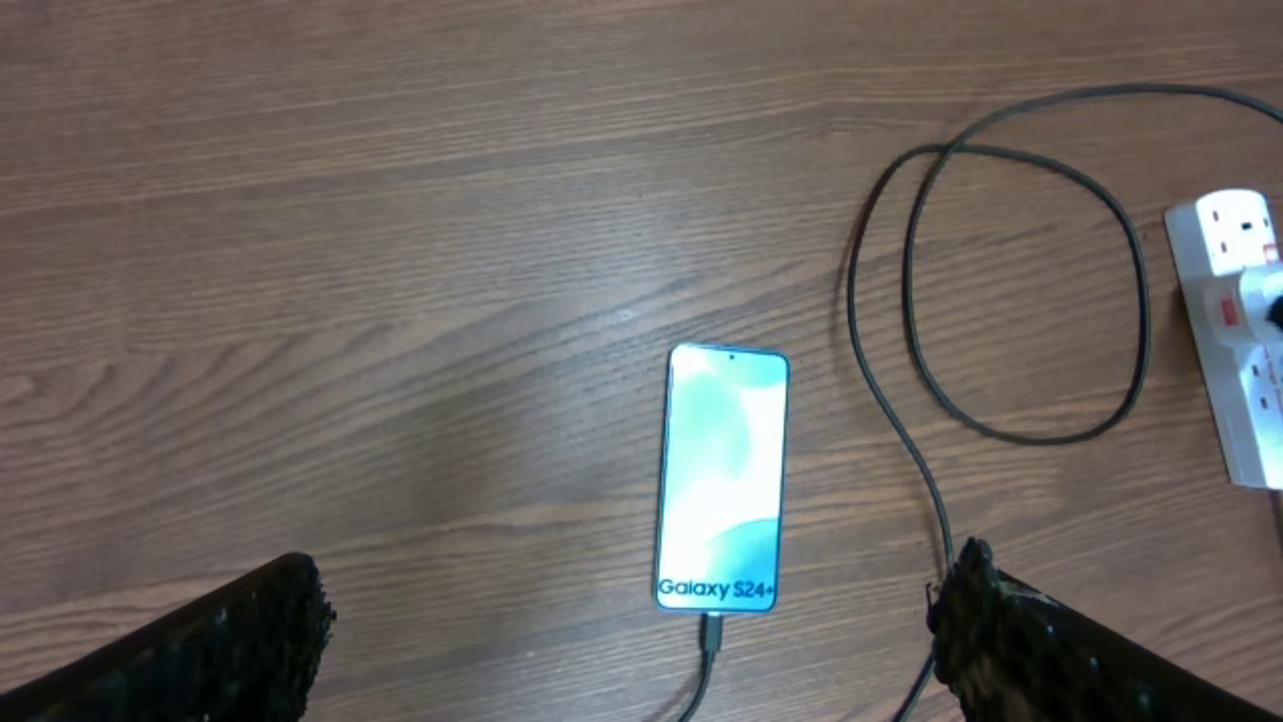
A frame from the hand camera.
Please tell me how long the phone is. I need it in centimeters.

15.8

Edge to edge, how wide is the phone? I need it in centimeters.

7.4

